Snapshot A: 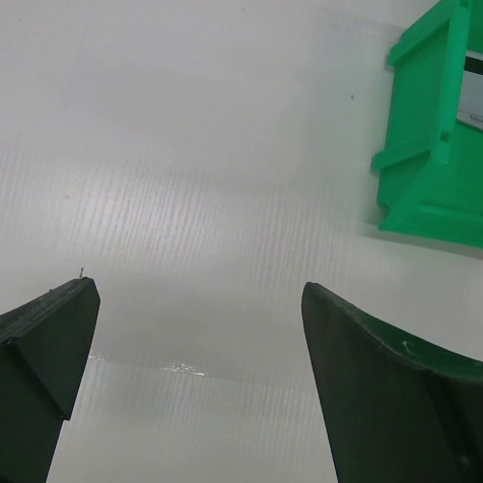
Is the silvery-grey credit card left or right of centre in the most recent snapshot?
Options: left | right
right
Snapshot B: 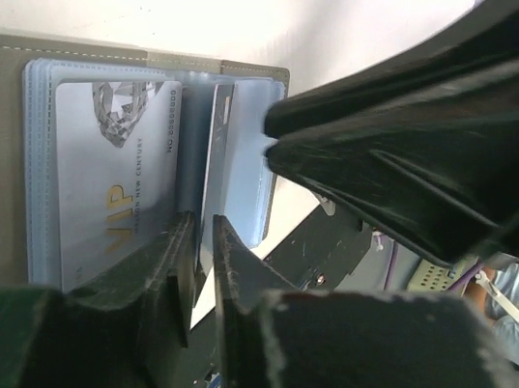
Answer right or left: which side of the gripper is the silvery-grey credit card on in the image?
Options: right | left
left
